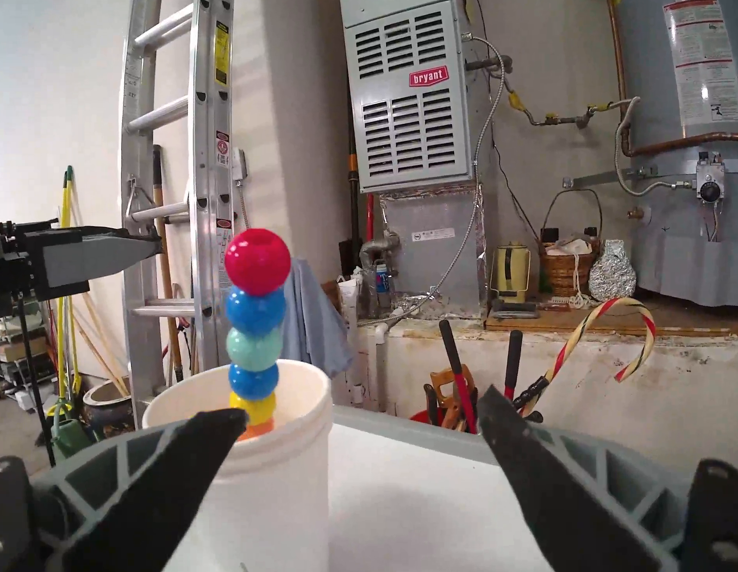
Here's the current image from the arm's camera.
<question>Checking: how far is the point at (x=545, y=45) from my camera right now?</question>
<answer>1.56 m.</answer>
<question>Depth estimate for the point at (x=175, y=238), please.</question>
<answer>1.59 m.</answer>
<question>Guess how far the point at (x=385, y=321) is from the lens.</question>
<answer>1.35 m.</answer>
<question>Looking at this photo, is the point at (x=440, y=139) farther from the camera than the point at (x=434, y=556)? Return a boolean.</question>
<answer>True</answer>
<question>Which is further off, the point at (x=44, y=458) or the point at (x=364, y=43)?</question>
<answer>The point at (x=44, y=458).</answer>
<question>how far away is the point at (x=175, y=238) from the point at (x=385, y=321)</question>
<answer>0.98 m.</answer>
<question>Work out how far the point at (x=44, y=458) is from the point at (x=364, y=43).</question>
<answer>2.41 m.</answer>
